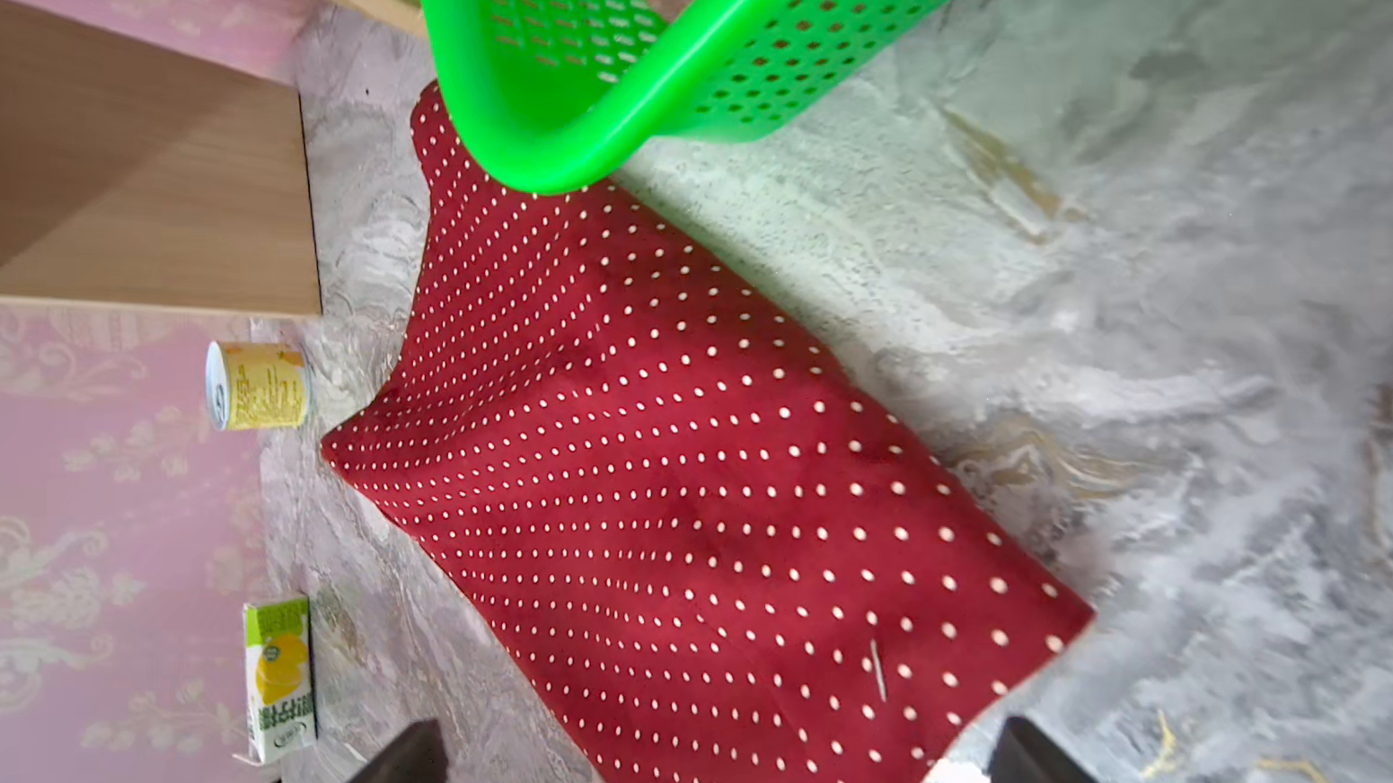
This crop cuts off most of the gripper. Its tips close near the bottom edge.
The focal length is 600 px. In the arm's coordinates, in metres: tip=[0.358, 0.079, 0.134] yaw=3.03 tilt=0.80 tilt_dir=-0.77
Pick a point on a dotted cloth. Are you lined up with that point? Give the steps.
Dotted cloth: at (758, 603)
Spot straight below the gripper: (940, 597)
Offset right in the picture ≈ -0.065 m
Offset up in the picture ≈ -0.015 m
Picture right, in the arm's axes = (cos(yaw), sin(yaw)) = (cos(3.03), sin(3.03)) = (-0.994, 0.111)
Picture up, in the arm's axes = (-sin(yaw), cos(yaw)) = (-0.111, -0.994)
Move = offset right × picture right + offset up × picture up = -0.065 × (-0.994, 0.111) + (-0.015) × (-0.111, -0.994) = (0.066, 0.008) m
New position = tip + move = (0.358, 0.079) + (0.066, 0.008) = (0.424, 0.087) m
Distance to move = √(0.066² + 0.008²) = 0.066 m
Lined up (within 0.02 m)? 0.066 ≥ 0.02, so no
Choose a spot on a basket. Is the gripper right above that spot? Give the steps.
Basket: at (567, 72)
Spot straight below the gripper: (940, 597)
Offset right in the picture ≈ -0.106 m
Offset up in the picture ≈ 0.155 m
Picture right, in the arm's axes = (cos(yaw), sin(yaw)) = (cos(3.03), sin(3.03)) = (-0.994, 0.111)
Picture up, in the arm's axes = (-sin(yaw), cos(yaw)) = (-0.111, -0.994)
Move = offset right × picture right + offset up × picture up = -0.106 × (-0.994, 0.111) + 0.155 × (-0.111, -0.994) = (0.088, -0.166) m
New position = tip + move = (0.358, 0.079) + (0.088, -0.166) = (0.446, -0.087) m
Distance to move = √(0.088² + (-0.166)²) = 0.188 m
Lined up (within 0.02 m)? 0.188 ≥ 0.02, so no
